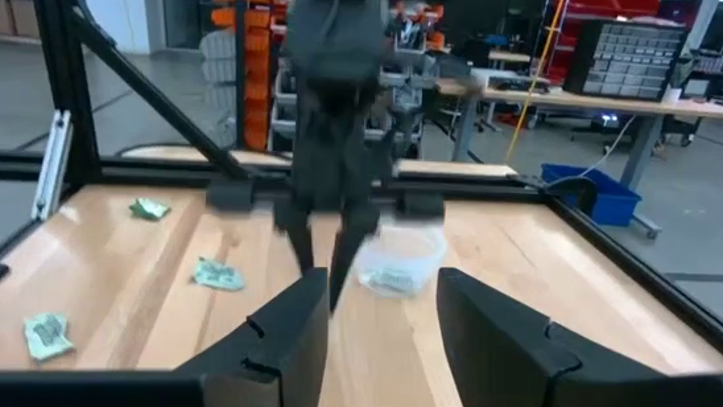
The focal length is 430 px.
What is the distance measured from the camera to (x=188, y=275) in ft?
1.434

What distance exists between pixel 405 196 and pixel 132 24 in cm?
534.4

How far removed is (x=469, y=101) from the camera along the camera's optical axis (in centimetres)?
240.3

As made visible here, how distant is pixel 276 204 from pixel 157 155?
1.523ft

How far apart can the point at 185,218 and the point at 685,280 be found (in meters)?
2.454

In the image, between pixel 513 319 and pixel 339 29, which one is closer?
pixel 513 319

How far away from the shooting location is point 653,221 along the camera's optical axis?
2.780m

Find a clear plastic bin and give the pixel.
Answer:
[397,262]

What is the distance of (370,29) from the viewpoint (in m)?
0.267

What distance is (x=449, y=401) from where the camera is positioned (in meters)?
0.333

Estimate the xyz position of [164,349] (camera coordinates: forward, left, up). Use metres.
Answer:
(0.343, 0.164, -0.121)

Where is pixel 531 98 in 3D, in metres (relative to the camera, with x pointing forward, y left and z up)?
(2.142, -0.831, 0.516)

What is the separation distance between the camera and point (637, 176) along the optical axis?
2770mm

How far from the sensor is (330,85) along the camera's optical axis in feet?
0.884

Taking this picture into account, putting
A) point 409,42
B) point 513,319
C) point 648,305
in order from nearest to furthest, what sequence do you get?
point 513,319
point 648,305
point 409,42

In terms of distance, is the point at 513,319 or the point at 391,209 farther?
the point at 391,209

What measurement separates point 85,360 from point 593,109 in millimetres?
2515

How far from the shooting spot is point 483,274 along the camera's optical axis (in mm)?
505
